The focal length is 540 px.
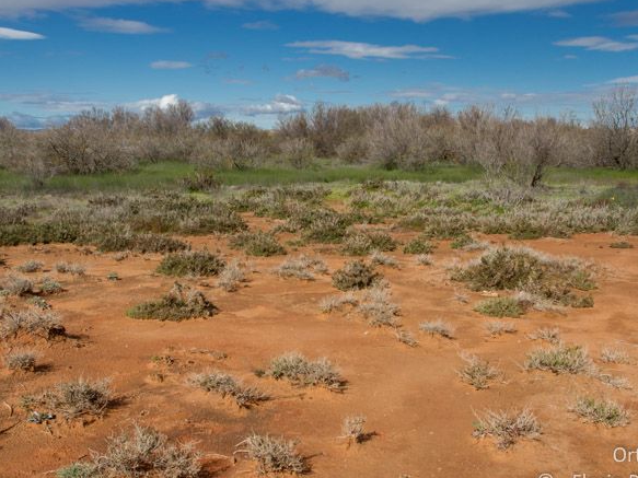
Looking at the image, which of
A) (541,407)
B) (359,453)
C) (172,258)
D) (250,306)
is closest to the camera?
(359,453)

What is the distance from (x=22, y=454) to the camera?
3831 mm

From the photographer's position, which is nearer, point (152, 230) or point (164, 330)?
point (164, 330)

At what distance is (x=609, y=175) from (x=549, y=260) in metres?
19.8

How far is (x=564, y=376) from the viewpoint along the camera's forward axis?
543 cm

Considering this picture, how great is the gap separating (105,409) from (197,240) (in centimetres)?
867

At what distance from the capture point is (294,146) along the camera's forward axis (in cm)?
3160

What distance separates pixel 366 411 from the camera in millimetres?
4762

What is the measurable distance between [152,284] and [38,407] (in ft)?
14.3

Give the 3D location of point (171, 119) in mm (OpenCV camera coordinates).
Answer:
(-12609, -10189, 45874)

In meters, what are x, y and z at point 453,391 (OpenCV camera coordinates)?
(1.28, 1.45, 5.20)

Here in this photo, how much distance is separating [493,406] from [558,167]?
27610 millimetres

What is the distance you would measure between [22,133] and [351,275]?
3176 cm

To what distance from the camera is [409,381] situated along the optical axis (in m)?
5.42

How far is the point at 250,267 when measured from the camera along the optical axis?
10.2 metres

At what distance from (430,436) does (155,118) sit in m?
46.1

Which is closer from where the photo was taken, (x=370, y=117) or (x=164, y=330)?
(x=164, y=330)

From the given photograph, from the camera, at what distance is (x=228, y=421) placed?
4494 millimetres

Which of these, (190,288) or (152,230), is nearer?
(190,288)

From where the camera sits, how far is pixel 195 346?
241 inches

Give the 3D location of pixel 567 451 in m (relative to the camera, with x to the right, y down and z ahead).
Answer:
(1.87, 1.60, 4.14)

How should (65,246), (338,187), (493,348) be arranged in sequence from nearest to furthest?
(493,348) < (65,246) < (338,187)

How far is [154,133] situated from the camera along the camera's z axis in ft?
138
